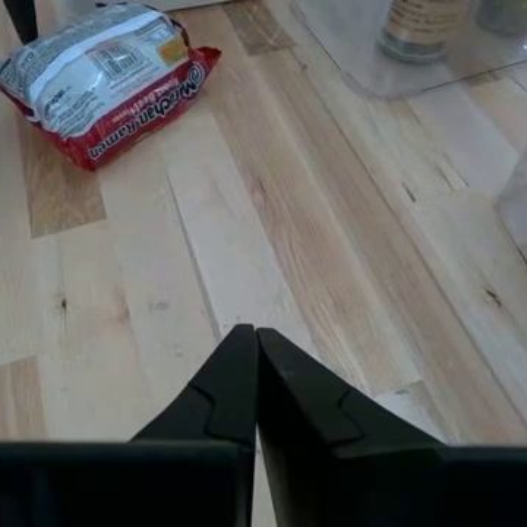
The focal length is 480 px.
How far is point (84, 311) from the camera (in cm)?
25.8
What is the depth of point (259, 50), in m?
0.36
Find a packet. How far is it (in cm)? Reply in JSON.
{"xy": [103, 79], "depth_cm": 29.2}
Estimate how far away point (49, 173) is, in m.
0.31
